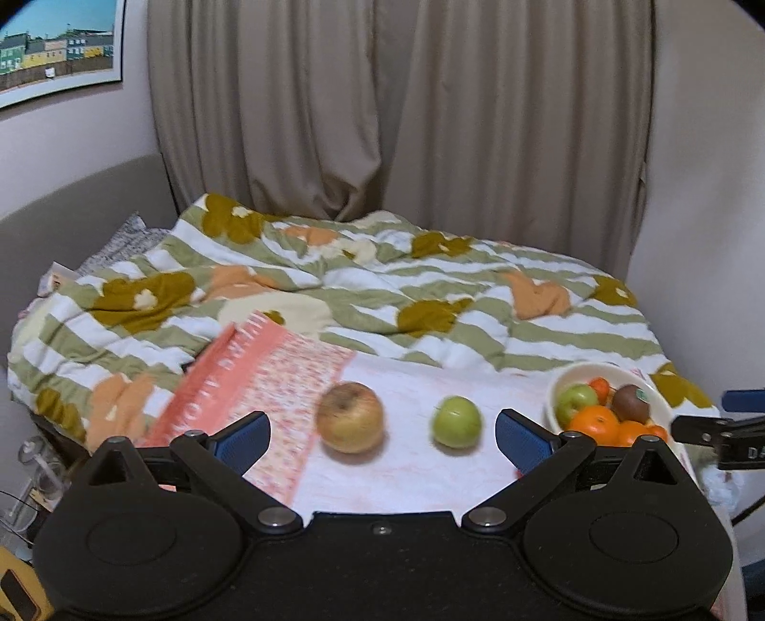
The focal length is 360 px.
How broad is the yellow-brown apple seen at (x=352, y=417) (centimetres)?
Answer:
Just about 6.8 centimetres.
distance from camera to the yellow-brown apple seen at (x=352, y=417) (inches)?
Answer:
It's roughly 13.0 inches from the lens.
